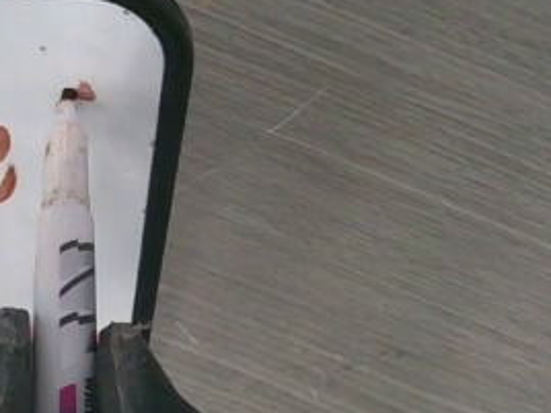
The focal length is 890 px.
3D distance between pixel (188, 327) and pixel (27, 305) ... 12 cm
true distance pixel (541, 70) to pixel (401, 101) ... 6 cm
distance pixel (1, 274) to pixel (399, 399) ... 19 cm
